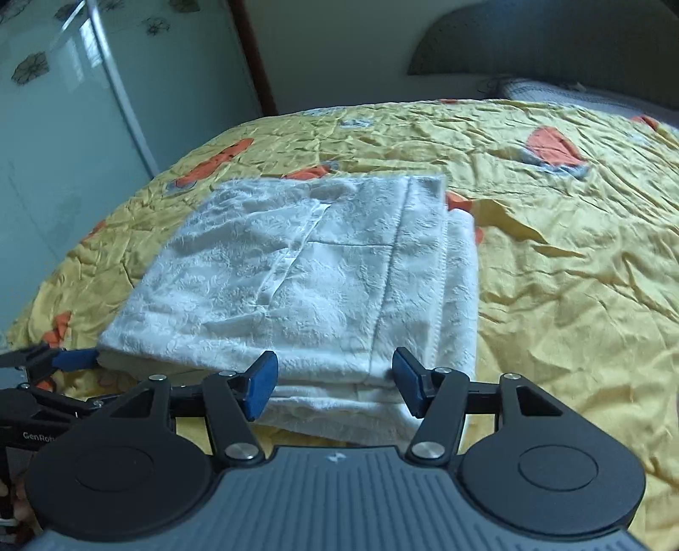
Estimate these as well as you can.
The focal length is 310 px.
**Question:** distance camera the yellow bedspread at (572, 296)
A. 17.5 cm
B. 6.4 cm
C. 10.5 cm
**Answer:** A

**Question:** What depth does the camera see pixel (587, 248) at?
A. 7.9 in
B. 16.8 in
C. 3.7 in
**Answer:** A

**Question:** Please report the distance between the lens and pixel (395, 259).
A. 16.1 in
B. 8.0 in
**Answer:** B

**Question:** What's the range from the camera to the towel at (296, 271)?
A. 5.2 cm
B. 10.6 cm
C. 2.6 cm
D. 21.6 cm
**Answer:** D

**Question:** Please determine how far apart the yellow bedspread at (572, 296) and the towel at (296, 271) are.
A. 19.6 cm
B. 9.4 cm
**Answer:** A

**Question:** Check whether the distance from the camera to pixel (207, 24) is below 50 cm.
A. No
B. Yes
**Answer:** A

